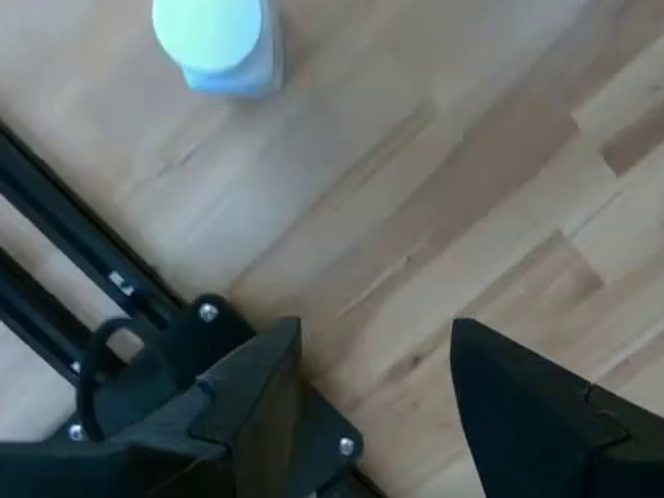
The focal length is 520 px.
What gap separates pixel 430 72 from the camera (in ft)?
0.87

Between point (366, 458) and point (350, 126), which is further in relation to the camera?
point (366, 458)

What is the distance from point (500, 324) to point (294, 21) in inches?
7.87

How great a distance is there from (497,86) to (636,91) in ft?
0.24

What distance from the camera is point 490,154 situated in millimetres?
274

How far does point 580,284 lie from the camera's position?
290 mm

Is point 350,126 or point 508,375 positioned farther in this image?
point 350,126

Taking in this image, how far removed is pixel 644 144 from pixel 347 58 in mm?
163

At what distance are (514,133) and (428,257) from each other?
8.0 cm

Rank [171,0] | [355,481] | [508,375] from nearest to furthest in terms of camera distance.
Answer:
[508,375], [171,0], [355,481]

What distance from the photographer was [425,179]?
0.28m

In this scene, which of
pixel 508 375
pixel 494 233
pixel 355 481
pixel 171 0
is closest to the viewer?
pixel 508 375

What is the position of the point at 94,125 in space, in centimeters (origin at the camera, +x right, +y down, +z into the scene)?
(-12.6, -6.6, 27.6)

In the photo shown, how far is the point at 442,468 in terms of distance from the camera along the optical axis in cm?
32.2

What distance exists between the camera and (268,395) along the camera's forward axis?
73mm

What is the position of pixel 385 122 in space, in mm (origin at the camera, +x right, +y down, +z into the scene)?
(28, -66, 271)

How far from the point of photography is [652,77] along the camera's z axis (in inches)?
10.30

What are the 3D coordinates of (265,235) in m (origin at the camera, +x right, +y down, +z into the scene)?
(-0.037, -0.007, 0.288)

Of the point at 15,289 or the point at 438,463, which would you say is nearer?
the point at 15,289

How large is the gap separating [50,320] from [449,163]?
0.24 m

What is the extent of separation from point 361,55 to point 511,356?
21.3 cm

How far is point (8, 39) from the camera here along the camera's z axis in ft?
0.87

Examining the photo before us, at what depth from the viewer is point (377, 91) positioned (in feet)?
0.88
